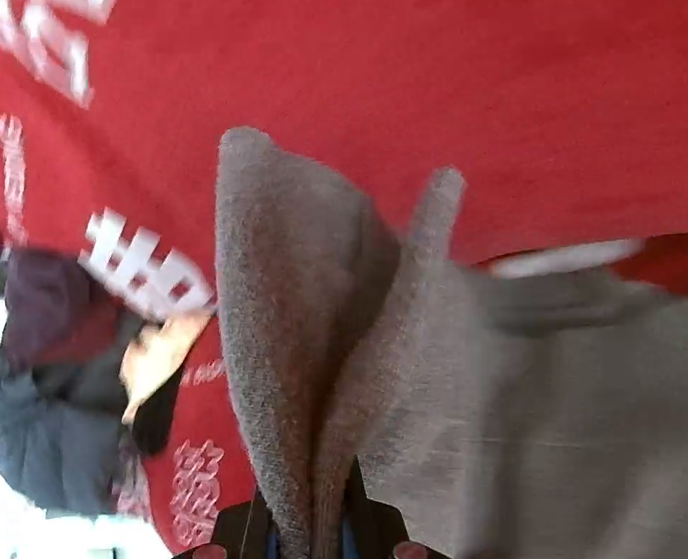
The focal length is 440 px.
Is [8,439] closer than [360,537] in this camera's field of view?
No

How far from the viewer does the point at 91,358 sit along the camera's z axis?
80.1 centimetres

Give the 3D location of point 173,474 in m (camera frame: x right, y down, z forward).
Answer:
(-0.309, 0.346, 0.695)

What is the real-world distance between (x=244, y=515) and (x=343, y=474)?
26 mm

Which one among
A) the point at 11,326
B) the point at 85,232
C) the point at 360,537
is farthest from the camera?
the point at 11,326

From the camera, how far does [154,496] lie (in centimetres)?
74.5

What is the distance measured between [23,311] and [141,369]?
326 millimetres

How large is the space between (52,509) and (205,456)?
1.703 feet

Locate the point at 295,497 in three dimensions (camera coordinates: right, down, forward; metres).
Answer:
(-0.011, 0.049, 0.090)

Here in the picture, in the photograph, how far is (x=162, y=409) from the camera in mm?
782

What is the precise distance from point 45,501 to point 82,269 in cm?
54.0

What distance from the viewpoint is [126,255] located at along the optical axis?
0.601 m

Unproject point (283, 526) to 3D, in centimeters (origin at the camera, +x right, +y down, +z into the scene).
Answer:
(-1.3, 5.5, 8.7)

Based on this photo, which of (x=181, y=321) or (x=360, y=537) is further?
(x=181, y=321)

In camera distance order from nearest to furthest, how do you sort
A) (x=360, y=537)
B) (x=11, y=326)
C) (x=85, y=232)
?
1. (x=360, y=537)
2. (x=85, y=232)
3. (x=11, y=326)

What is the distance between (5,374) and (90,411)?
230mm

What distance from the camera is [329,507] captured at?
0.305 feet

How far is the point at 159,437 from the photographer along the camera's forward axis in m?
0.772

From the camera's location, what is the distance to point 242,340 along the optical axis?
10.2cm

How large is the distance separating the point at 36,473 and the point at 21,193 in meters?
0.627

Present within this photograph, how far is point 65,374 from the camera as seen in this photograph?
2.497 ft

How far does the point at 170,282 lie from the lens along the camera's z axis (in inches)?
24.52
